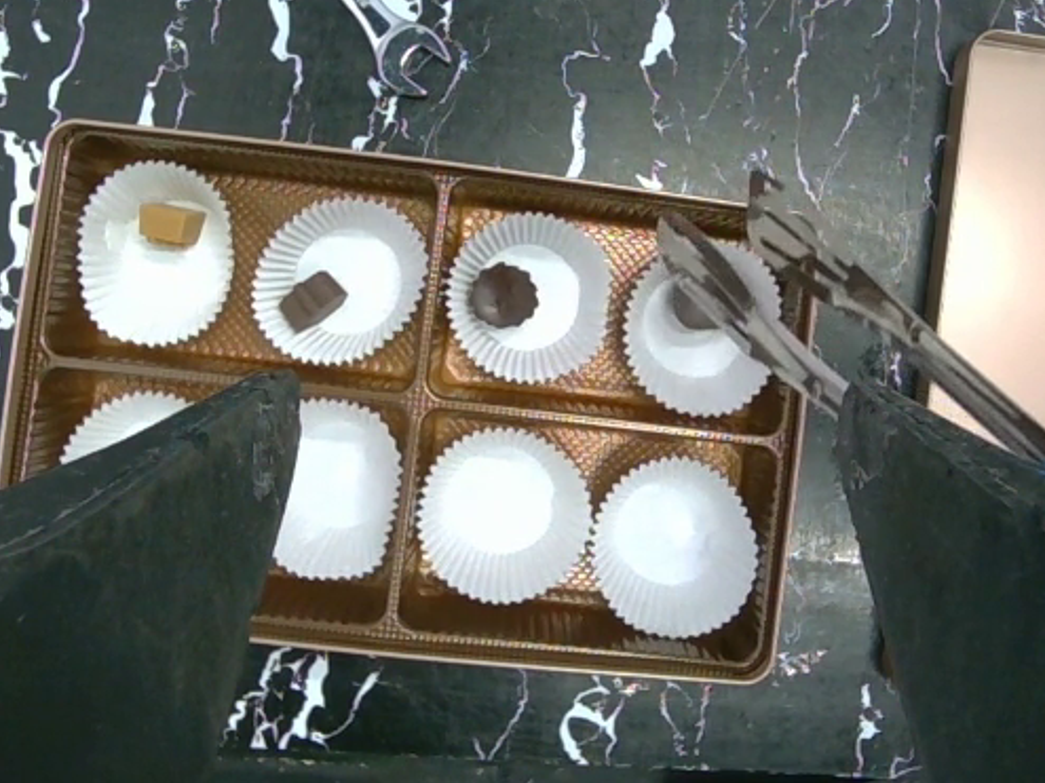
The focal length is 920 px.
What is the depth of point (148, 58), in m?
0.42
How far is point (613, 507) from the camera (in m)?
0.40
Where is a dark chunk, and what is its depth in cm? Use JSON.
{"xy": [685, 307], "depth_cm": 40.3}
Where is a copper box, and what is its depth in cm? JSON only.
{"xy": [771, 598], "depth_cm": 38.7}
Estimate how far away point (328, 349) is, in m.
0.40
